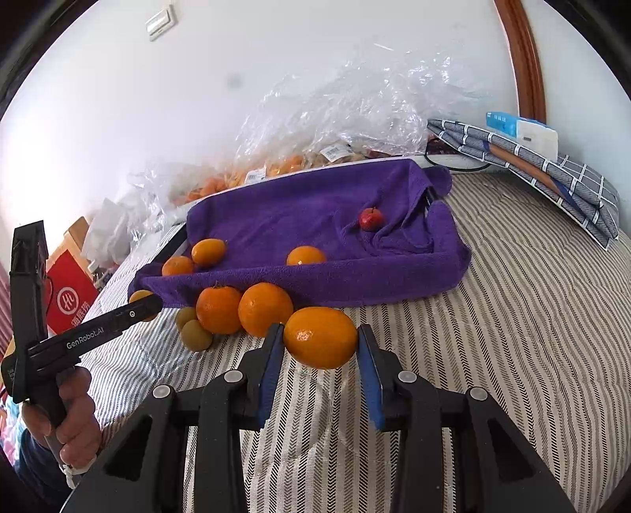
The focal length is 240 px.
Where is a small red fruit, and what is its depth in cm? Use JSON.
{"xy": [371, 218], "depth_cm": 22.6}
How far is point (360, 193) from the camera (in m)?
0.292
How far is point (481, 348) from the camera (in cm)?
12.4
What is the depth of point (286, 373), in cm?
14.9
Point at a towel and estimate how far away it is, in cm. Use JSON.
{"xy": [417, 257], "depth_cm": 14.8}
